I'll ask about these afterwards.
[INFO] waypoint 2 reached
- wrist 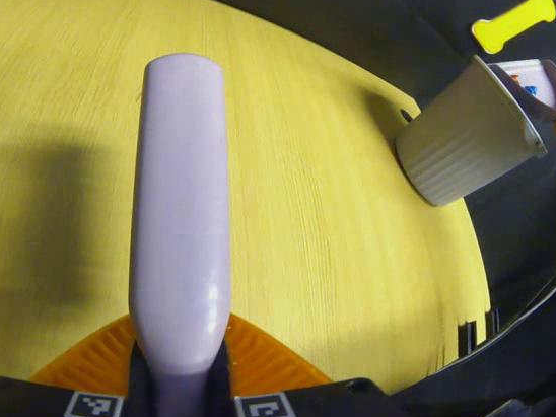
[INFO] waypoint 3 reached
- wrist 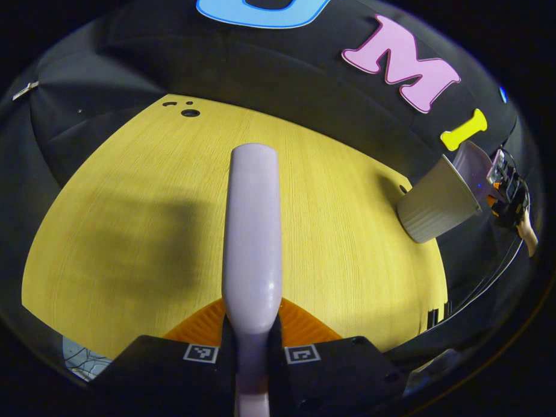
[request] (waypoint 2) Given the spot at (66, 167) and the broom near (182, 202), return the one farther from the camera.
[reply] The spot at (66, 167)
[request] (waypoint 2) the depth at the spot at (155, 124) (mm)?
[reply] 113 millimeters
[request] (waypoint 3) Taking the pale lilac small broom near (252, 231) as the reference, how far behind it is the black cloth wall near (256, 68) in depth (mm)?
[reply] 340 millimeters
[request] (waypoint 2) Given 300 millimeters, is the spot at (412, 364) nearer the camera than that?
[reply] No
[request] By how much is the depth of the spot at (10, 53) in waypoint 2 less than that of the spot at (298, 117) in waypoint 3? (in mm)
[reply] 399 millimeters
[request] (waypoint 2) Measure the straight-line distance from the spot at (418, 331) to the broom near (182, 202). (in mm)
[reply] 486 millimeters
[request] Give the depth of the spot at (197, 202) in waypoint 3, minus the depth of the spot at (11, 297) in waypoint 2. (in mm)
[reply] 143 millimeters
